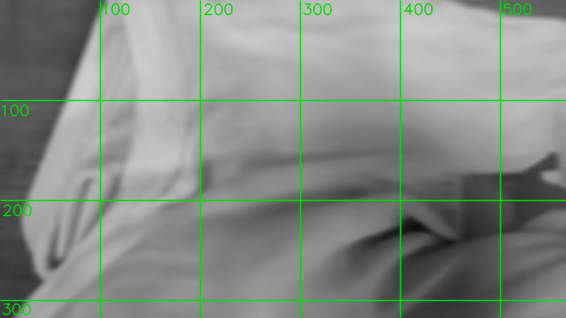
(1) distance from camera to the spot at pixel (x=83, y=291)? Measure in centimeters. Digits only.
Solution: 14.8
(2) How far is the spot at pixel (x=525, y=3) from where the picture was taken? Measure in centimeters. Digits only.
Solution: 21.6
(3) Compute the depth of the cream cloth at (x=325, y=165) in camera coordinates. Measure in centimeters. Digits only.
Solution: 18.2
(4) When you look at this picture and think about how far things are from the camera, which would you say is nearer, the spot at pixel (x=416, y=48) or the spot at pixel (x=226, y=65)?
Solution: spot at pixel (x=226, y=65)
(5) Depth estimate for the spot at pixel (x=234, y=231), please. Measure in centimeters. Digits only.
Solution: 16.8
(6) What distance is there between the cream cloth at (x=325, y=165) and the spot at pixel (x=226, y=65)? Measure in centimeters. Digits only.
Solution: 5.0
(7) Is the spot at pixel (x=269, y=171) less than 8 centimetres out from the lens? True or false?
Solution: False.
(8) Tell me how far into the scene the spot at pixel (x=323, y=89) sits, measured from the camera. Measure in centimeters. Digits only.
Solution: 17.8
